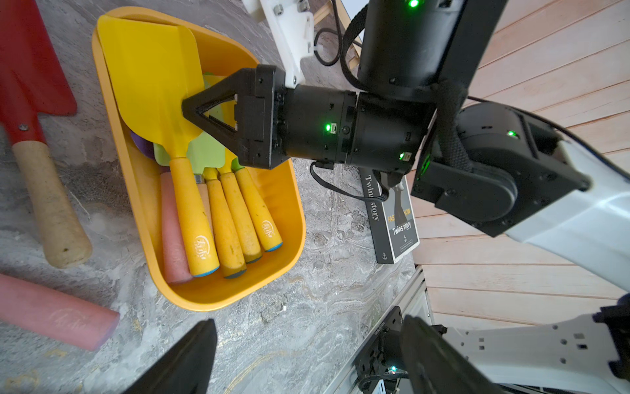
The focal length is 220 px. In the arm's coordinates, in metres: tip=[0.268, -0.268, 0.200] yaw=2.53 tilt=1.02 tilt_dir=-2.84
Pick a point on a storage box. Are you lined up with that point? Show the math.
Storage box: pixel (211, 299)
Going straight down, the gripper lands at: (202, 300)
Error right in the image ~ 0.009 m
Error up in the image ~ -0.001 m
Image right, in the arm's axes = (cos(yaw), sin(yaw)) = (cos(2.53), sin(2.53)) = (-0.819, 0.574)
Image up, in the arm's axes = (-sin(yaw), cos(yaw)) = (-0.574, -0.819)
Move = error right * image right + error up * image up = 0.009 * (-0.819, 0.574) + (-0.001) * (-0.574, -0.819) = (-0.007, 0.006) m
New position = tip + move = (0.268, -0.268) + (-0.007, 0.006) = (0.261, -0.262) m
Length of the move = sqrt((-0.007)**2 + 0.006**2) = 0.009 m
Lined up (within 0.02 m)? 0.009 < 0.02, so yes
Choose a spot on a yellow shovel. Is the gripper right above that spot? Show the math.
Yellow shovel: pixel (150, 68)
Going straight down, the gripper lands at: (202, 300)
Error right in the image ~ -0.063 m
Error up in the image ~ 0.163 m
Image right, in the arm's axes = (cos(yaw), sin(yaw)) = (cos(2.53), sin(2.53)) = (-0.819, 0.574)
Image up, in the arm's axes = (-sin(yaw), cos(yaw)) = (-0.574, -0.819)
Move = error right * image right + error up * image up = -0.063 * (-0.819, 0.574) + 0.163 * (-0.574, -0.819) = (-0.042, -0.170) m
New position = tip + move = (0.268, -0.268) + (-0.042, -0.170) = (0.226, -0.438) m
Length of the move = sqrt((-0.042)**2 + (-0.170)**2) = 0.175 m
Lined up (within 0.02 m)? 0.175 >= 0.02, so no
